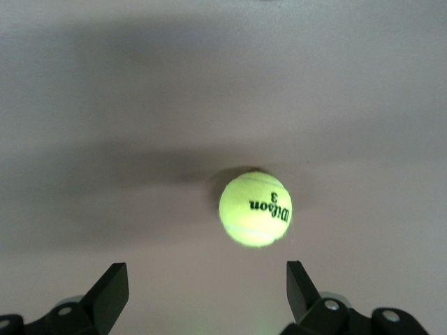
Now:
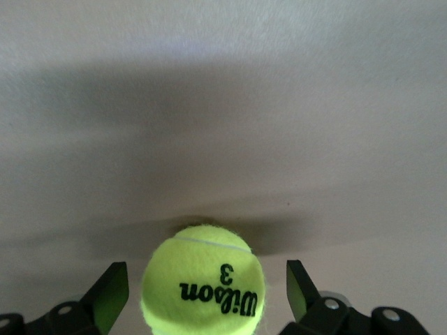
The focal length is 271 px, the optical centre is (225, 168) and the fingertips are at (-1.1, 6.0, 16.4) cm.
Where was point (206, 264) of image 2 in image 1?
[263, 192]
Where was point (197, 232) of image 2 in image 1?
[254, 175]
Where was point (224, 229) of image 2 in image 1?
[269, 175]
